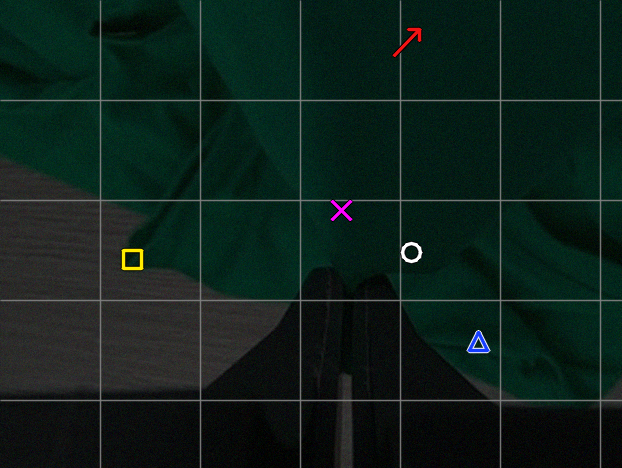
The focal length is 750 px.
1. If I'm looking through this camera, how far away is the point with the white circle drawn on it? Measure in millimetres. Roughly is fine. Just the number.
165
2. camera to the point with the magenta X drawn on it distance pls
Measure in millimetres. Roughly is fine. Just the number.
165
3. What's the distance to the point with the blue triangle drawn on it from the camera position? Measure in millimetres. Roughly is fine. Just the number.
271
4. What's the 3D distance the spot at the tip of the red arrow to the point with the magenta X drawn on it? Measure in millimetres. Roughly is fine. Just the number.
76
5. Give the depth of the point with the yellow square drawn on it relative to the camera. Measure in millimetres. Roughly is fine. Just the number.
309
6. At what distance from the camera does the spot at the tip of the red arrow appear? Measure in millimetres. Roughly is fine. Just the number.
213
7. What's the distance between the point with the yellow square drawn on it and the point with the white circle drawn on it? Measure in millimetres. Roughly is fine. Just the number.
173
